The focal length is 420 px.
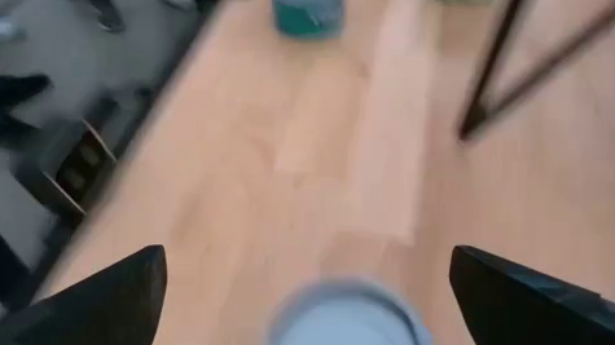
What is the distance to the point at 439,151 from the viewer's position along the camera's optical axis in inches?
10.85

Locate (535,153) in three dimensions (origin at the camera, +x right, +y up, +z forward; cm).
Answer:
(14.2, 1.2, 27.2)

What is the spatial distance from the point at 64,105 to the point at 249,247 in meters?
1.58

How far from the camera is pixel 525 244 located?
234 mm

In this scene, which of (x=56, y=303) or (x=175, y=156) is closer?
(x=56, y=303)

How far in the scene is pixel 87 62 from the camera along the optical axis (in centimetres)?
170.2

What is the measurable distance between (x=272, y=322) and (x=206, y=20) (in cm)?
28.7

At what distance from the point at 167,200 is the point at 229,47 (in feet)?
0.52

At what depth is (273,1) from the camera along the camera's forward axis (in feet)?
1.14

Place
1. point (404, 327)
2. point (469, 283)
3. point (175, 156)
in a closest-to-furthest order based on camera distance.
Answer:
point (469, 283) → point (404, 327) → point (175, 156)

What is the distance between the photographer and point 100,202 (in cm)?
26.1

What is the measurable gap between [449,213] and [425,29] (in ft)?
0.59

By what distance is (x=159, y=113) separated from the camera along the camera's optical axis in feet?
1.02

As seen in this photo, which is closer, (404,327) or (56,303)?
(56,303)

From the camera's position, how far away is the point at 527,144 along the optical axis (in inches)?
10.91

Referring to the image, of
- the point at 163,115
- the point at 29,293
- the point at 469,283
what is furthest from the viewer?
the point at 163,115

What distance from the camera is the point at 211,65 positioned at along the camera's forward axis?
0.34 meters

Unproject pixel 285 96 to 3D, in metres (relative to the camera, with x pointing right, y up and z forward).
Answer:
(-0.017, 0.057, 0.316)

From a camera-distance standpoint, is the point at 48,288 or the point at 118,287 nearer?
the point at 118,287

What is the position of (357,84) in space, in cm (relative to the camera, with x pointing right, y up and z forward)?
(3.7, 6.5, 32.0)

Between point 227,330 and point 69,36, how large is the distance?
80.05 inches

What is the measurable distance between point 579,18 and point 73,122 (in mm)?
385

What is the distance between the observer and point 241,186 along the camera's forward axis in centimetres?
26.5
